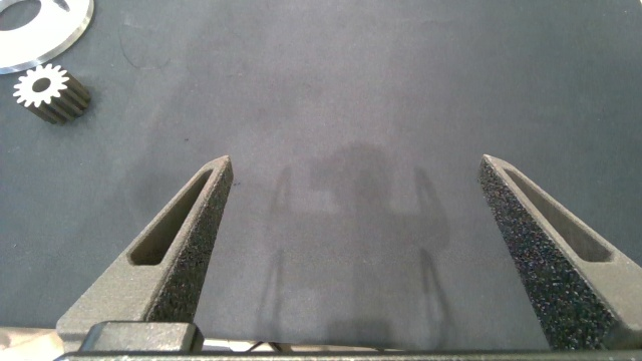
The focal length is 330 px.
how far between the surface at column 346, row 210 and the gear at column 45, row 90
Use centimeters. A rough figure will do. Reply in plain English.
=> Straight-line distance, the surface at column 346, row 210 to the gear at column 45, row 90: 25 cm.
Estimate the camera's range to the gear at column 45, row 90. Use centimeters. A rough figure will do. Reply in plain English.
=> The camera sees the gear at column 45, row 90 at a depth of 25 cm.
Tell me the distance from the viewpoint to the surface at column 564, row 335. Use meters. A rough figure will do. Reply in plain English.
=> In this image, the depth of the surface at column 564, row 335 is roughly 0.08 m.
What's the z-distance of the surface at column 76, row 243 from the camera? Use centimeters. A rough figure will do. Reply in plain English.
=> In this image, the depth of the surface at column 76, row 243 is roughly 23 cm.
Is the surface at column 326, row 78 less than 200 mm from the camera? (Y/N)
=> N
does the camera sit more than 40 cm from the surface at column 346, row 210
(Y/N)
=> N
